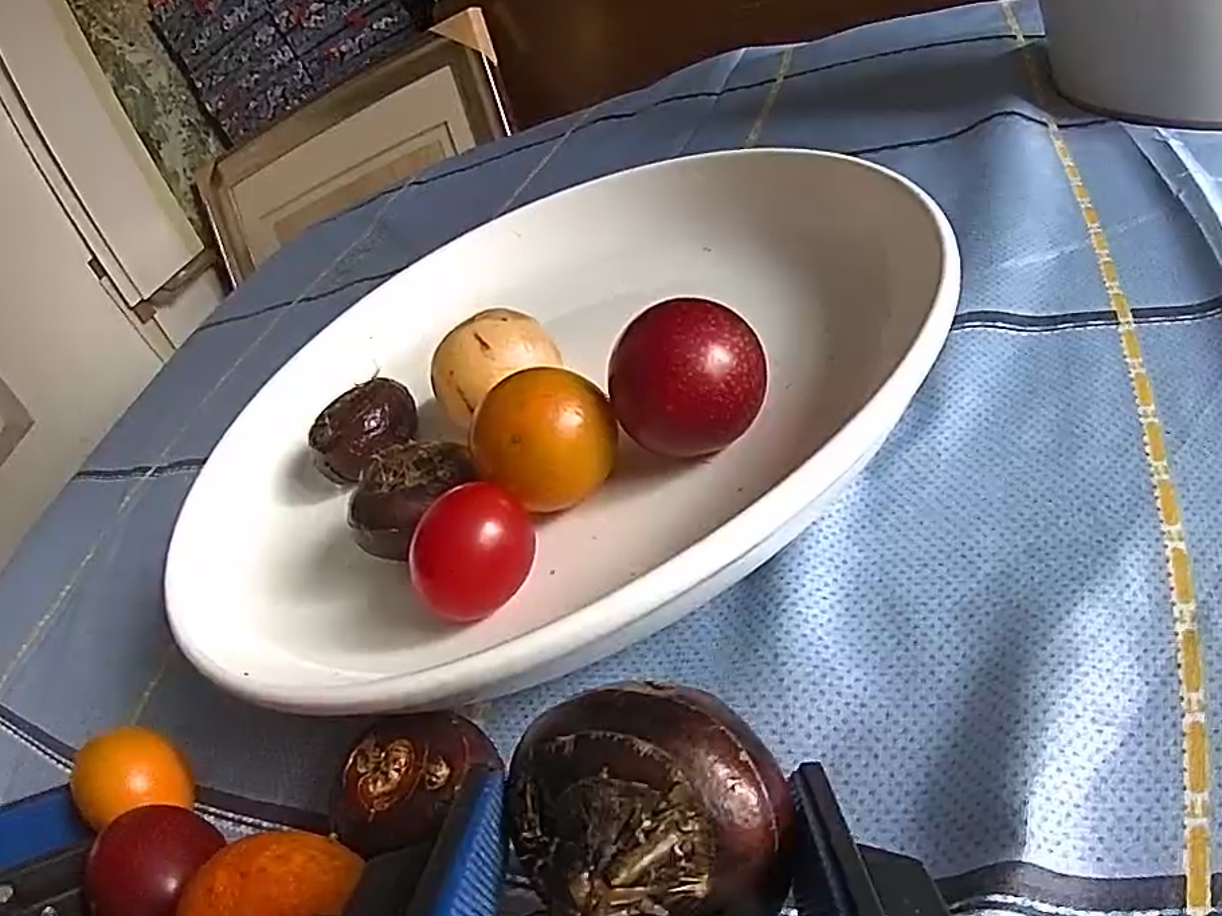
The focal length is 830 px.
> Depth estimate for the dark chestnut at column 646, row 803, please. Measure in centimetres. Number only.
10.4
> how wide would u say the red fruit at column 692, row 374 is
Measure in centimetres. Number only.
3.7
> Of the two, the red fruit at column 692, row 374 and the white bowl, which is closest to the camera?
red fruit
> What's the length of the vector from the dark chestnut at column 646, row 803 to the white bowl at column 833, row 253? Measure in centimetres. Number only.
20.4
